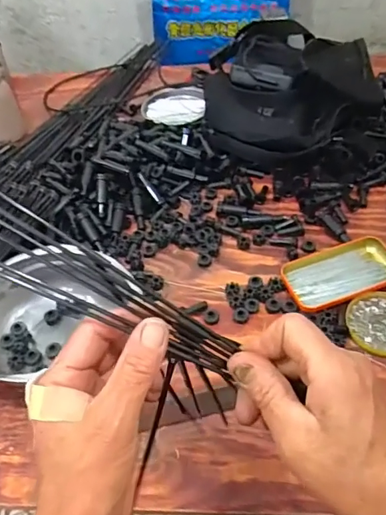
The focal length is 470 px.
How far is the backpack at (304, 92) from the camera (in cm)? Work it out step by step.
Endpoints: (203, 92), (383, 94)
True span: about 30.8 cm
Span in the image = sqrt((383 - 203)^2 + (94 - 92)^2) = 180 px
Depth = focal length * true span / span in the image = 470 * 30.8 / 180 = 80.4 cm
